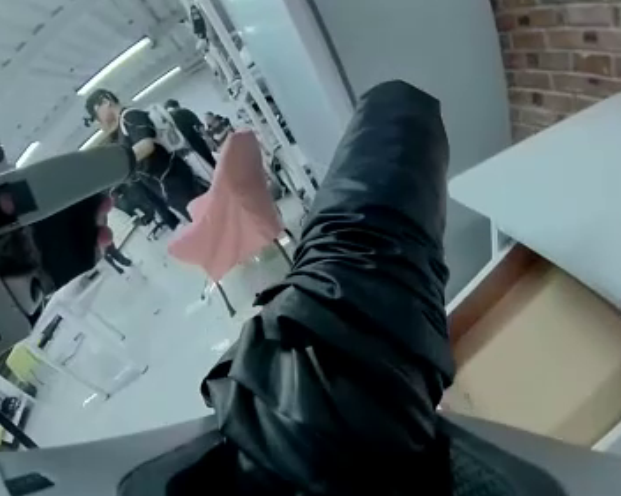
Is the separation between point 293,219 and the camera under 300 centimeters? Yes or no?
yes
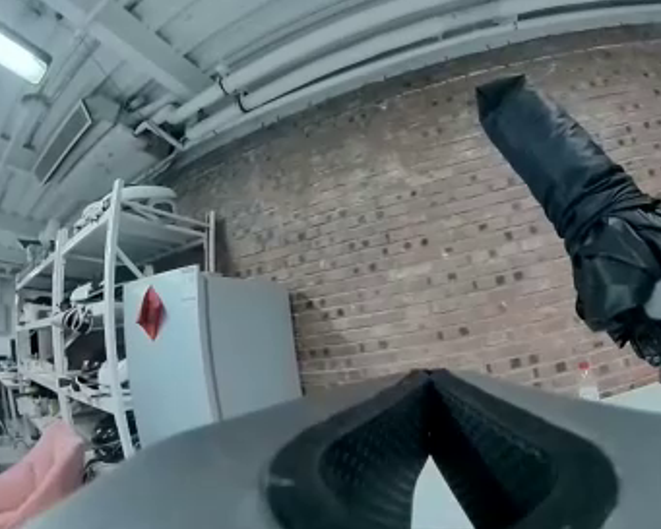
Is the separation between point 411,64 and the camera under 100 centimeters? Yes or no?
no
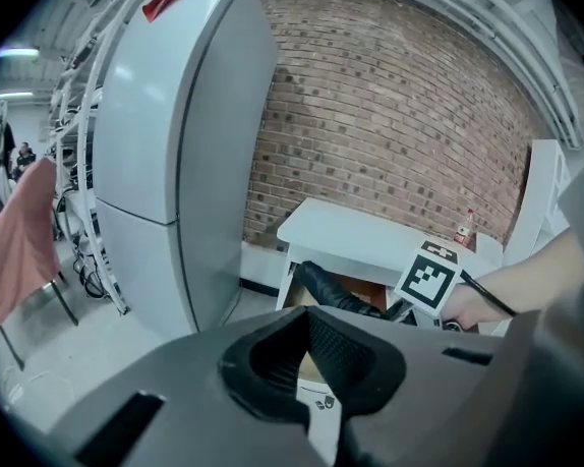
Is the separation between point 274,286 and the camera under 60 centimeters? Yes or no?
no
